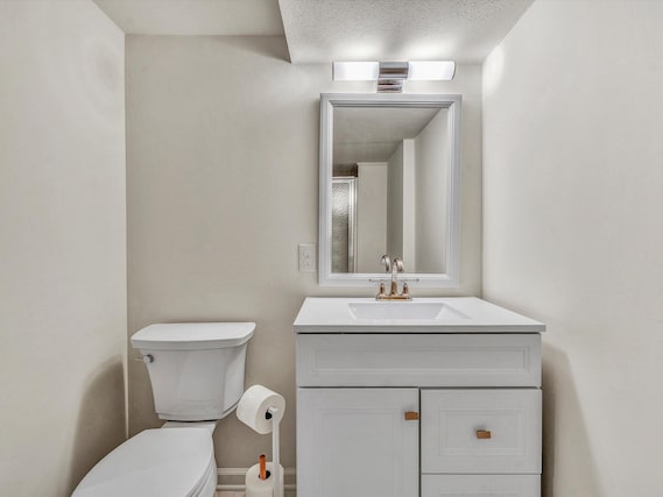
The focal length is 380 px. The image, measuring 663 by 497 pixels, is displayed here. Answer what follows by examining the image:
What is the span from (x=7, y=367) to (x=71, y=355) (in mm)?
270

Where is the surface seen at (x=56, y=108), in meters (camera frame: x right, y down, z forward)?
(-0.92, -0.47, 1.31)

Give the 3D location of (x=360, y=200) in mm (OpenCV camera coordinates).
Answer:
(135, -217, 1701)

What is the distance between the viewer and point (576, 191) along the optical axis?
1045 millimetres

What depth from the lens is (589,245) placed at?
3.25ft

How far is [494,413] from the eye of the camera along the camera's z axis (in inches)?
44.6

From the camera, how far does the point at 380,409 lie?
1.15 metres

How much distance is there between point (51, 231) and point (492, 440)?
1562 millimetres

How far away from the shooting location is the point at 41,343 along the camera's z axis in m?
1.24

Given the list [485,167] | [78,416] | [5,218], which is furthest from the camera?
[485,167]

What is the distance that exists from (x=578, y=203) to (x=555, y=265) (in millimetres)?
217

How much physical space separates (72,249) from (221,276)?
0.57 m

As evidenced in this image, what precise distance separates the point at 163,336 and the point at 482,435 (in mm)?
1188

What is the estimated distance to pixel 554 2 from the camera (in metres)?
1.14

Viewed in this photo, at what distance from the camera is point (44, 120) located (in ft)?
4.12

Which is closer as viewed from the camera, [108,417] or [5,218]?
[5,218]

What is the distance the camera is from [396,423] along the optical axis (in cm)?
115

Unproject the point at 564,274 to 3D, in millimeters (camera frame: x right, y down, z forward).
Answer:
(703, 77, 1101)

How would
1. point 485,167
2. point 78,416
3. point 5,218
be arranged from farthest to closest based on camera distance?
1. point 485,167
2. point 78,416
3. point 5,218

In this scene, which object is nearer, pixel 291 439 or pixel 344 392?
pixel 344 392

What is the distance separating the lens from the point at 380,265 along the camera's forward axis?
5.64 ft

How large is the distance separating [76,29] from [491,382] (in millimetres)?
1890

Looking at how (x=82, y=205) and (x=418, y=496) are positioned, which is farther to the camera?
(x=82, y=205)
